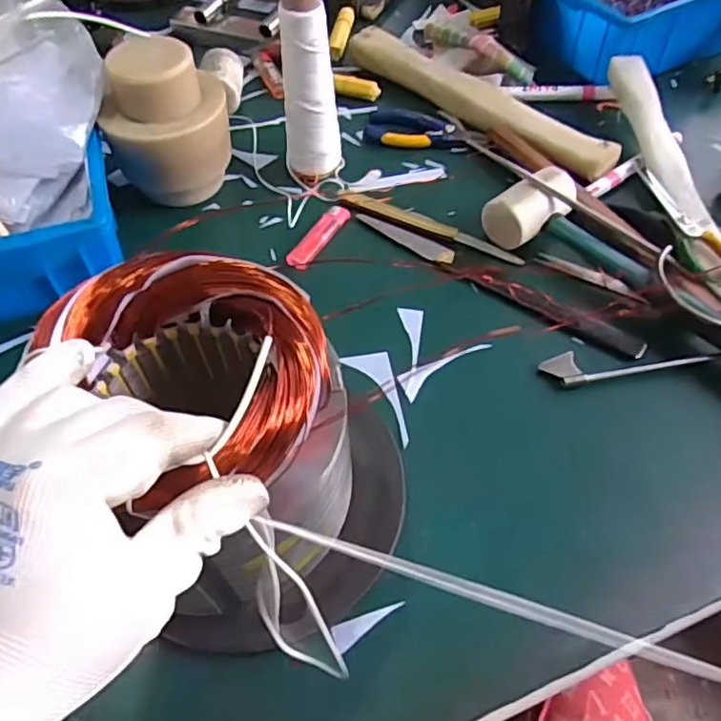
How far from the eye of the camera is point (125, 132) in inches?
20.59

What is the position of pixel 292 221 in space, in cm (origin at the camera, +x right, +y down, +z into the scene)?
(-6.3, -12.9, 57.5)

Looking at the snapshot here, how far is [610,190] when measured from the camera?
0.609m

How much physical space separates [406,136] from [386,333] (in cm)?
25.7

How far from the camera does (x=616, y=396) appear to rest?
46.4cm

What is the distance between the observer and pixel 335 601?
365 millimetres

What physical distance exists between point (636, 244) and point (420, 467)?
26.8 centimetres

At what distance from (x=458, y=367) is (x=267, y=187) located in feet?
0.916

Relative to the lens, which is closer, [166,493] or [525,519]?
[166,493]

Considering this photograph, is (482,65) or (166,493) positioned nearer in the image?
(166,493)

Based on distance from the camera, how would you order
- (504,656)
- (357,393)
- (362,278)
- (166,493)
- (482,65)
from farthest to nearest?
1. (482,65)
2. (362,278)
3. (357,393)
4. (504,656)
5. (166,493)

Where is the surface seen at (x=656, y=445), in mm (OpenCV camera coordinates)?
(211, 61, 441)

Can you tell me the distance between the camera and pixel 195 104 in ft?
1.783

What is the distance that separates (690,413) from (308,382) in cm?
33.1

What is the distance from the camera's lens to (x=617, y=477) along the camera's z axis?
0.429 meters

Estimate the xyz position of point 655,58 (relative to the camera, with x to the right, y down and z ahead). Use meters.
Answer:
(0.337, -0.344, 0.707)

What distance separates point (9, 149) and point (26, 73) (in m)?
0.061

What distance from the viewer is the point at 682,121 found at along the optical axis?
706 millimetres

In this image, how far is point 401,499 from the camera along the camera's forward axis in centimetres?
40.4

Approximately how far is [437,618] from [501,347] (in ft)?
0.689

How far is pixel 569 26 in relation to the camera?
69.6 cm

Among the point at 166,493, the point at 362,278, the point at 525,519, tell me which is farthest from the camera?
the point at 362,278

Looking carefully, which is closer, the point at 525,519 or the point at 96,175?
the point at 525,519
